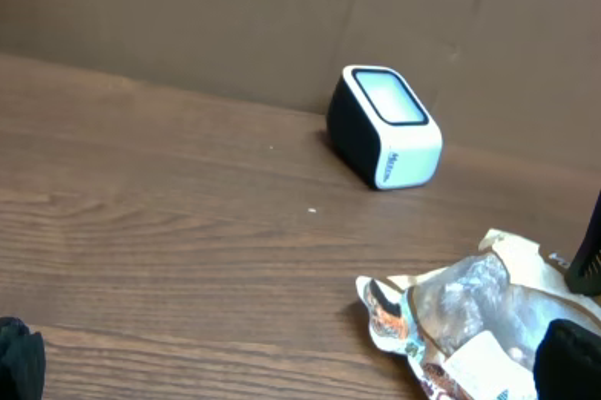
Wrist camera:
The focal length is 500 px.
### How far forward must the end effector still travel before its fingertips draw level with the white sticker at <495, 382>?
Approx. 131 millimetres

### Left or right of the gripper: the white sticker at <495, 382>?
Right

